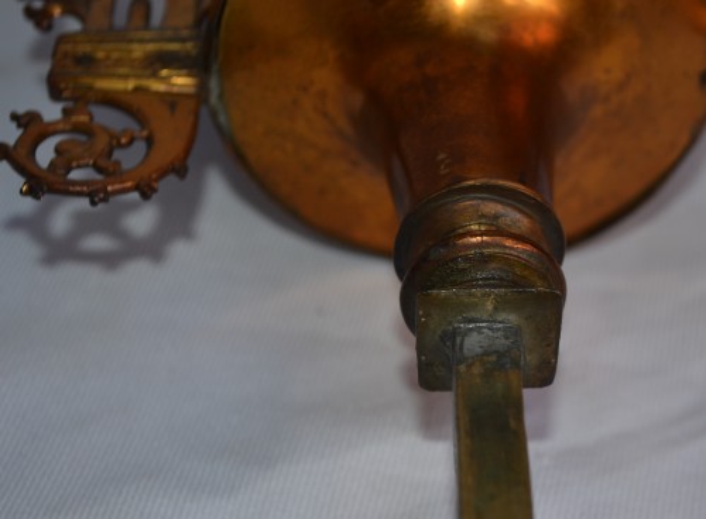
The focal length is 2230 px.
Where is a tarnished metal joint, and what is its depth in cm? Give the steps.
Pixel: (482, 275)
Opposite edges: (451, 388), (477, 181)
Apparent size = √((477 - 451)² + (388 - 181)²) = 209 px
Actual size ≈ 4.0 cm
Depth = focal length · actual size / apparent size = 2230 · 4.0 / 209 = 42.7 cm
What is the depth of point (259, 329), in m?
0.51
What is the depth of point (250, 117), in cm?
49.1
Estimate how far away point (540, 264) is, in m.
0.43
